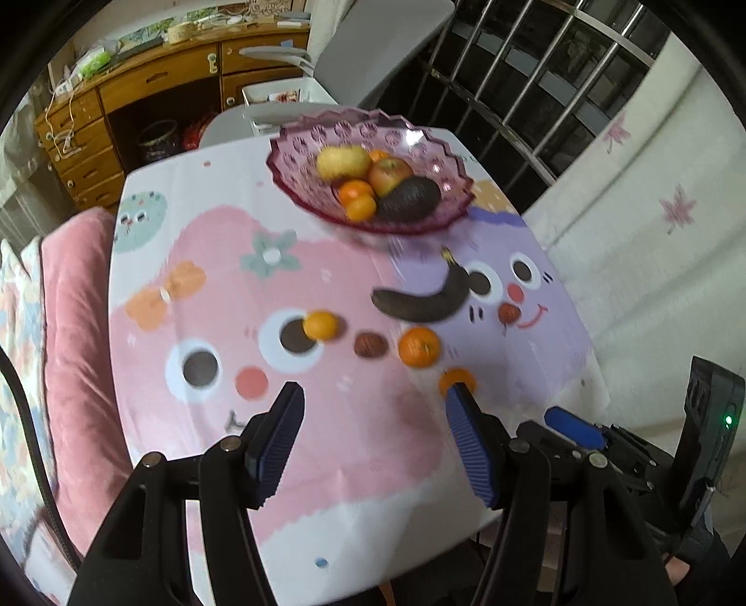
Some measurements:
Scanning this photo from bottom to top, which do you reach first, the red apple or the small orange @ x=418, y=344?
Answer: The small orange
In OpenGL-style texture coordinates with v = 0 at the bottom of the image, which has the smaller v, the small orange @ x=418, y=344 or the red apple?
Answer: The small orange
